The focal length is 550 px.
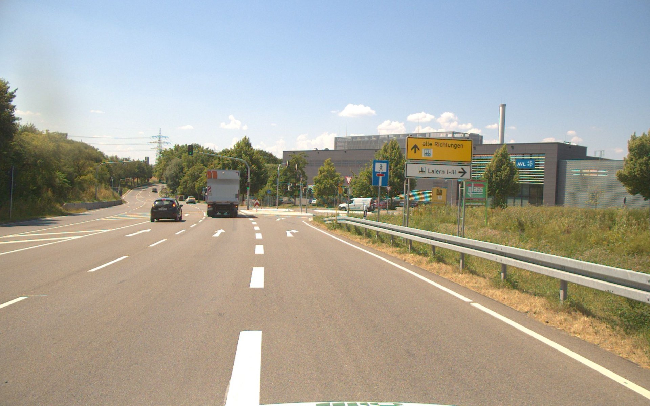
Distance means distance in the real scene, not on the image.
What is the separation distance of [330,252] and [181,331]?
970 cm

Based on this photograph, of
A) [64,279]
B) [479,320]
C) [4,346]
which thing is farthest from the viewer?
[64,279]

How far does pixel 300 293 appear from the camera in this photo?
357 inches

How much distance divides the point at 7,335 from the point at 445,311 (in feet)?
17.9

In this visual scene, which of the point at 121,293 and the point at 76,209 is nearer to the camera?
the point at 121,293

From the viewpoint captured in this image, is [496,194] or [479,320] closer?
[479,320]

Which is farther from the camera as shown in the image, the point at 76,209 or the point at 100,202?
the point at 100,202

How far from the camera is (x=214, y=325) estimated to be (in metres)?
6.69

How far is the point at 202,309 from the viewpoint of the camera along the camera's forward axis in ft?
25.2

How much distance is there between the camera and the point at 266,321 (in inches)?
272

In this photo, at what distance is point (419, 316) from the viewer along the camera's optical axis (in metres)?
7.27

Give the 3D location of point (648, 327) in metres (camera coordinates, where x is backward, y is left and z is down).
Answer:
(-5.89, -3.43, 1.31)

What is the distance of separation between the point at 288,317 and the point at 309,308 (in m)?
0.60

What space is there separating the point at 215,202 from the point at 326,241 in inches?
923

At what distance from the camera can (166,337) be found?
6.12 m

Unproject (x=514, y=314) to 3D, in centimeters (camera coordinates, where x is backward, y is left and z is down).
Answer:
(-750, -252, 151)

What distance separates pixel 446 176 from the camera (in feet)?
59.2

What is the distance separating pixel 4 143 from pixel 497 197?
189 ft

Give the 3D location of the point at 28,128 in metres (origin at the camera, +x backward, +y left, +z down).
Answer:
(-50.52, 27.85, -6.27)

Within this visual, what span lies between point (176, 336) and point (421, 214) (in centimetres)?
4391

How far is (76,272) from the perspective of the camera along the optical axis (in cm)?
1122

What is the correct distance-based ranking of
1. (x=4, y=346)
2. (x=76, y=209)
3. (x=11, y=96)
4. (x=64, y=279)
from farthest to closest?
1. (x=76, y=209)
2. (x=11, y=96)
3. (x=64, y=279)
4. (x=4, y=346)

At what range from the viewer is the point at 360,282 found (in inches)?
406
